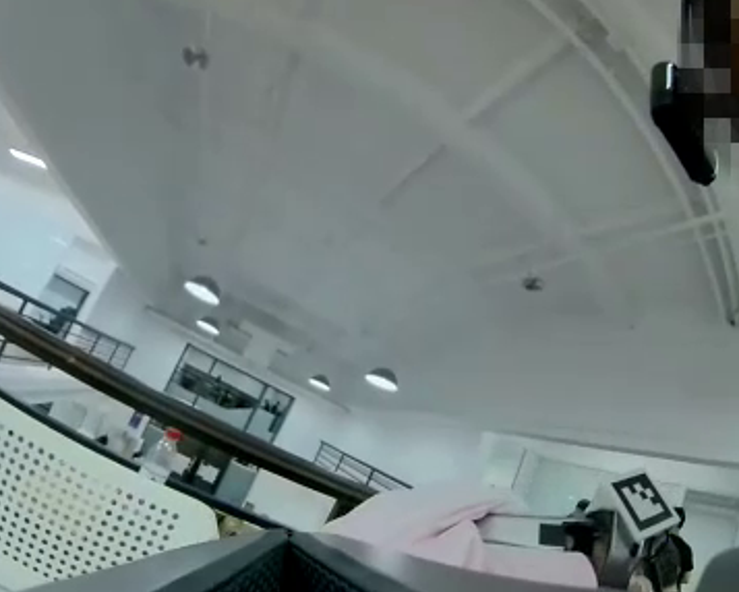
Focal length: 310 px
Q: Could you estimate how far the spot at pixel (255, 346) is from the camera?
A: roughly 253.8 inches
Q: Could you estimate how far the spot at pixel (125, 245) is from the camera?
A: roughly 153.6 inches
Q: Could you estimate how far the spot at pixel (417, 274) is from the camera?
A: roughly 167.5 inches
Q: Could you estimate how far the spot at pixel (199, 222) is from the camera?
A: roughly 178.6 inches
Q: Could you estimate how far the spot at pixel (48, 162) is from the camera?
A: roughly 76.1 inches
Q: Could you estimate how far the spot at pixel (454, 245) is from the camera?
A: roughly 145.2 inches
